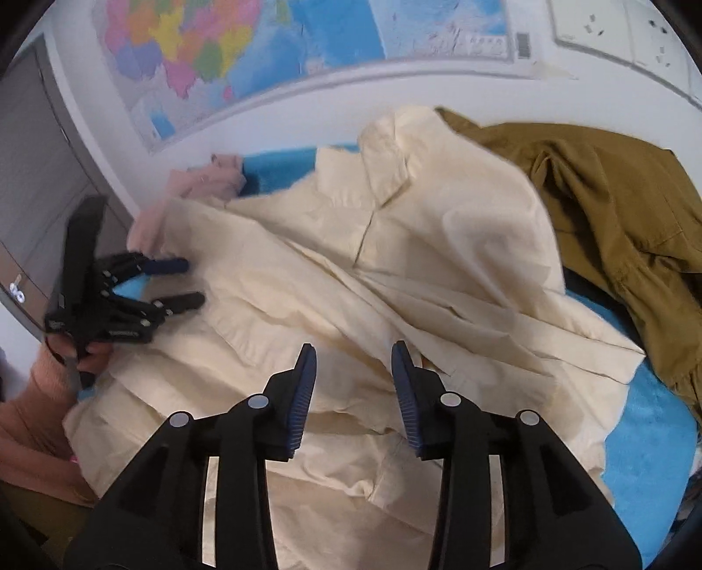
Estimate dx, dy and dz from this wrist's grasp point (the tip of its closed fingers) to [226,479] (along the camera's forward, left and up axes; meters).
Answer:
(-0.086, 0.029, -0.007)

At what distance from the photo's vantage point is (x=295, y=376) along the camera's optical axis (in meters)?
0.09

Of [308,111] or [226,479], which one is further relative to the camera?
[308,111]

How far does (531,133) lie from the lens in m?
0.18

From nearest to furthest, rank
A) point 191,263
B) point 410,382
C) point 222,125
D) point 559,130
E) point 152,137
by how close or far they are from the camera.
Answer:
point 410,382 → point 559,130 → point 191,263 → point 222,125 → point 152,137

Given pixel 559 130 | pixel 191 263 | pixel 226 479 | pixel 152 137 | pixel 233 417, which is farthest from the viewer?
pixel 152 137

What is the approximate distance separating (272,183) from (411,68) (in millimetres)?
300

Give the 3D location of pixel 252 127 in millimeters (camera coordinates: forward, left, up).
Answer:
(394, 174, 271)

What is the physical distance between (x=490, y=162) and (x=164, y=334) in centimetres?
28.7

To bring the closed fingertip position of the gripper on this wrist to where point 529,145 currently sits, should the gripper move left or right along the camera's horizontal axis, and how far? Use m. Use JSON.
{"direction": "right", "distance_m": 0.150}

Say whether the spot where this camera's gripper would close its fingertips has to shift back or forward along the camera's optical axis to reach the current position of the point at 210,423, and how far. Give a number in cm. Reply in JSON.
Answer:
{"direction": "back", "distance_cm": 6.4}

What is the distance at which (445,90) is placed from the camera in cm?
22.5

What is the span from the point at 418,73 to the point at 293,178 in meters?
0.26

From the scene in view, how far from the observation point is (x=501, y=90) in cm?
19.2

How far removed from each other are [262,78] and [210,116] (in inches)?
7.14

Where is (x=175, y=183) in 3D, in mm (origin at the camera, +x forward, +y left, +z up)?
(399, 326, 184)

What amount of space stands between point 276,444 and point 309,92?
388mm

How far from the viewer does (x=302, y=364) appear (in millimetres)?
96

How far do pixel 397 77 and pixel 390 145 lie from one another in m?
0.12

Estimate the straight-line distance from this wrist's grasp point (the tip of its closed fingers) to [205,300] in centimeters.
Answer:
15.3

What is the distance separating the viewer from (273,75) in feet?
0.96

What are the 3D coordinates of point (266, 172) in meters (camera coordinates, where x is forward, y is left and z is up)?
(0.433, 0.150, 0.194)

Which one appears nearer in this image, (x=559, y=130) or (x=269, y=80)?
(x=559, y=130)

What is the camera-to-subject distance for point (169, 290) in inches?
9.40

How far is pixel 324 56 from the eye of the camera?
0.806ft

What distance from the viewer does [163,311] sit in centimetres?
17.2

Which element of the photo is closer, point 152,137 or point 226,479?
point 226,479
